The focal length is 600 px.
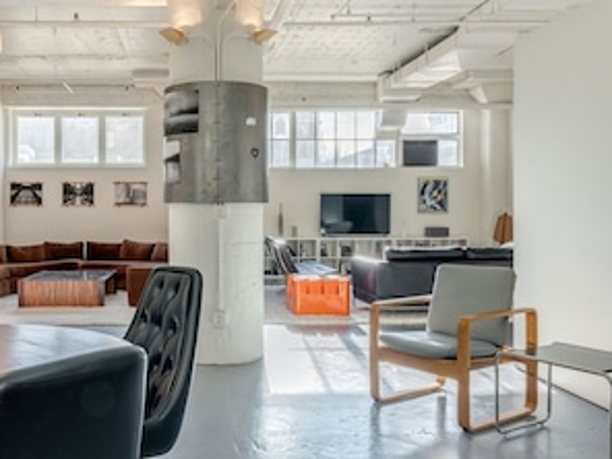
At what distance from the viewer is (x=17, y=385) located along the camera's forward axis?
2.55 ft

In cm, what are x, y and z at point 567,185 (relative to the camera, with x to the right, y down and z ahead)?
(165, -29, 428)

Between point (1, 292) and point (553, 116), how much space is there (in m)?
6.90

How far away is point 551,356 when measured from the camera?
3359mm

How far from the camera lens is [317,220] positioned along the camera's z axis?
10546mm

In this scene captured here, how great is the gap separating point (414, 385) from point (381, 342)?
0.63 m

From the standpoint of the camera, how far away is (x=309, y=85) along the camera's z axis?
10.3 metres

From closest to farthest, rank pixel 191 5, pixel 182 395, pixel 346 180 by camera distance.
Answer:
1. pixel 182 395
2. pixel 191 5
3. pixel 346 180

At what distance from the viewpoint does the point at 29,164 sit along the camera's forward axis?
9.40m

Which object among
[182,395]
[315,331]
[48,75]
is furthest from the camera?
[48,75]

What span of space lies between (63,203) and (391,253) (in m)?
5.66

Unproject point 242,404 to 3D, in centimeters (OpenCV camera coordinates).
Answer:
(-42, 111, 377)

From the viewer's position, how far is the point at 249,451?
305 cm

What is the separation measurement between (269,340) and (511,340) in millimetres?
2122

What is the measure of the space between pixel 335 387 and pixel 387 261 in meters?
2.70

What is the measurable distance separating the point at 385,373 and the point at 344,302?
2235 millimetres

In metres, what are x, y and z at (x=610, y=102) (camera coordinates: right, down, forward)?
(1.73, -0.75, 3.89)

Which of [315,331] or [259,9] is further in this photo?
[315,331]

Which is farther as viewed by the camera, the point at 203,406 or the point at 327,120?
the point at 327,120

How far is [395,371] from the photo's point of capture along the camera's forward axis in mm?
4663

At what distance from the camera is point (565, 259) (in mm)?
4311

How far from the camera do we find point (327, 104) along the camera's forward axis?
33.8 feet
